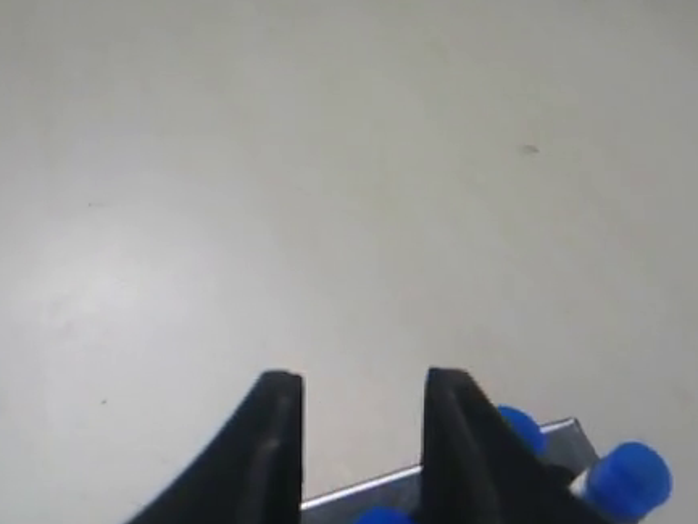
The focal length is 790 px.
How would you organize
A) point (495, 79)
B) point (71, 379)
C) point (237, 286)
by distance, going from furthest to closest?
point (495, 79) > point (237, 286) > point (71, 379)

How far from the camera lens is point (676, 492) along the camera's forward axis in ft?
0.910

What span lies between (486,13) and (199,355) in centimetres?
29.5

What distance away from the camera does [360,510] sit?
0.559 ft

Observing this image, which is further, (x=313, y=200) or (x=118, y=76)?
(x=118, y=76)

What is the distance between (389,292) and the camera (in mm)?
324

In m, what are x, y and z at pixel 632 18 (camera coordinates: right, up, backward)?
(0.178, 0.153, -0.489)

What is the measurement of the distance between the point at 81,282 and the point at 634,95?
30.4 cm

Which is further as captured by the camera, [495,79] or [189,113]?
[495,79]

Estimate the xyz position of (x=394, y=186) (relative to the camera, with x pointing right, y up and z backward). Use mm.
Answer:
(21, 35, -366)

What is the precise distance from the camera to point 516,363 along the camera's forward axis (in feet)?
1.005

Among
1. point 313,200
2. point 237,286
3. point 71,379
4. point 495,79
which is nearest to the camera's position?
point 71,379

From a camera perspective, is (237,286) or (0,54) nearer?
(237,286)

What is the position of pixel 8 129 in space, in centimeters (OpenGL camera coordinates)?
(-15.6, 6.1, -36.8)

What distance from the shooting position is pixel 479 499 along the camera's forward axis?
83 mm

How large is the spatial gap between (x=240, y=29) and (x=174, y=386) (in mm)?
232

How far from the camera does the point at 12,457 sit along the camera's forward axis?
26.5cm

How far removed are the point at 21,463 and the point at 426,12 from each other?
335 millimetres

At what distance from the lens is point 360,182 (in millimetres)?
366

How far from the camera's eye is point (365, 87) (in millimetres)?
415

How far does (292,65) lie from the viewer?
0.423 metres

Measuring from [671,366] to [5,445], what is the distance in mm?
242

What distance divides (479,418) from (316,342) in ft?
0.677
